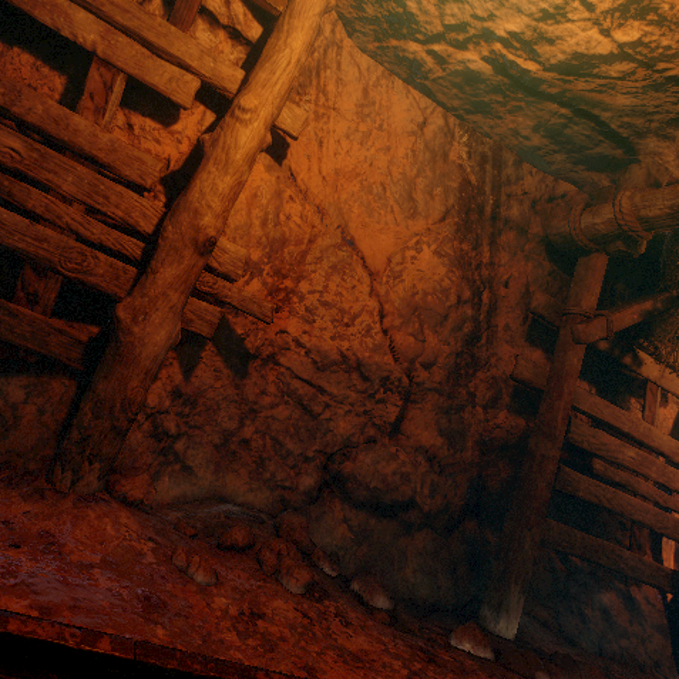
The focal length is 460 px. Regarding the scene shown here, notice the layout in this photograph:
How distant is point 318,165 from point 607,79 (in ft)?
8.11

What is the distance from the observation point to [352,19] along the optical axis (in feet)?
13.0

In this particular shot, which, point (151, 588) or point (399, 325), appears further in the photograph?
point (399, 325)

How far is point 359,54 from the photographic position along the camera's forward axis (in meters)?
4.33

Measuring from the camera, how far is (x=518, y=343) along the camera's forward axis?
5.10m

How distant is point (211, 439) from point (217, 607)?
1556 millimetres

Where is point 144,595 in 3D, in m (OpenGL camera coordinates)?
(-0.94, -1.21, -2.22)

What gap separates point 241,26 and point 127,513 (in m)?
3.72

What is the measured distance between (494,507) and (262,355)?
10.2ft

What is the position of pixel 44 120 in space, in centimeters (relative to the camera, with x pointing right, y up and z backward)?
(-198, 147, -279)

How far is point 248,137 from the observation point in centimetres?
311

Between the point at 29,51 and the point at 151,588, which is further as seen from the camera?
the point at 29,51

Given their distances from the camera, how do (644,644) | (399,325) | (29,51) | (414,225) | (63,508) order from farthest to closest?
(644,644) → (414,225) → (399,325) → (29,51) → (63,508)

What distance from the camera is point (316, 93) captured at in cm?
420

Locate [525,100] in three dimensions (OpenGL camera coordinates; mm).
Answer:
(1740, 2265, -4252)

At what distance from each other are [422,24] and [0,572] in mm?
4704

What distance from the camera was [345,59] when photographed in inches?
168

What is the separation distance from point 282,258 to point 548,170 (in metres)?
3.30

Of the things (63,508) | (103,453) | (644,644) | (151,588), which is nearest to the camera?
(151,588)

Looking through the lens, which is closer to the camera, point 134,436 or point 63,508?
point 63,508

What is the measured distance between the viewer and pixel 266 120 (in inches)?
126

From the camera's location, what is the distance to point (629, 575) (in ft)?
17.0

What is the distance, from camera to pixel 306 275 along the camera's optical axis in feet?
13.5
